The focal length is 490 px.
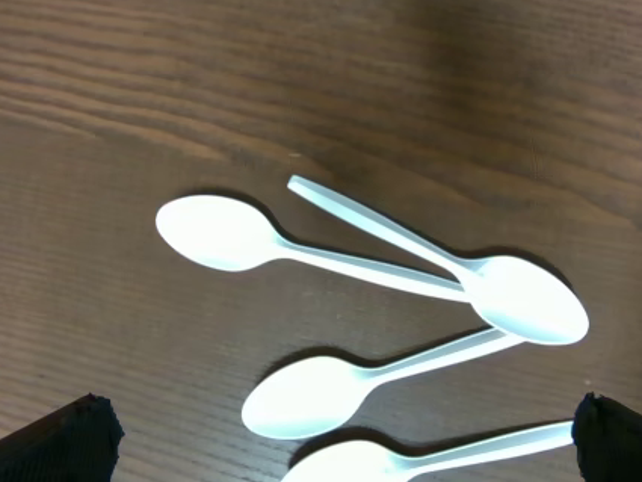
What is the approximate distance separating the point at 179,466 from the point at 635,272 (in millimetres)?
259

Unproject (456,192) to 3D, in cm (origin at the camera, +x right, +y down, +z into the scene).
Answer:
(7.3, -2.6, 26.0)

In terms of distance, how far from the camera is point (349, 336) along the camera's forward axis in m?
0.257

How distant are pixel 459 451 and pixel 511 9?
0.785ft

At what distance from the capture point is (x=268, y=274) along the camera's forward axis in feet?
0.869

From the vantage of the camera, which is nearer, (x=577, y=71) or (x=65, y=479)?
(x=65, y=479)

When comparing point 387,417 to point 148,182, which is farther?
point 148,182

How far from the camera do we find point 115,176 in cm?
28.0

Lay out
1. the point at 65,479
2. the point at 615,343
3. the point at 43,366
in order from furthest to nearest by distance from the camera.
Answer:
the point at 43,366, the point at 615,343, the point at 65,479

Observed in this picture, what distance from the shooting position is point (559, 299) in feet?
0.777

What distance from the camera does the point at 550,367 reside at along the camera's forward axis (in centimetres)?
24.5

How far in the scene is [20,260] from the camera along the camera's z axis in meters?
0.280

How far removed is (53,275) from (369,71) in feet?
0.685

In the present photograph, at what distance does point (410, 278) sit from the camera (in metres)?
0.256

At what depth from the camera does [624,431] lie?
7.6 cm

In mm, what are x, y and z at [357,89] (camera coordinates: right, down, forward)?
(20, -83, 272)

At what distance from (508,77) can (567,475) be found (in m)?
0.210

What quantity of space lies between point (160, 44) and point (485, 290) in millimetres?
227

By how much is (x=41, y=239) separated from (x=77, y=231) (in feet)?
0.071

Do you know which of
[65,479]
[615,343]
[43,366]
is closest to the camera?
[65,479]

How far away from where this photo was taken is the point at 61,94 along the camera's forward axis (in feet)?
0.948

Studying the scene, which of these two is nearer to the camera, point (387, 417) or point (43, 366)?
point (387, 417)

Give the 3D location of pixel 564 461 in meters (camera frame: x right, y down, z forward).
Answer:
(0.123, 0.112, 0.239)
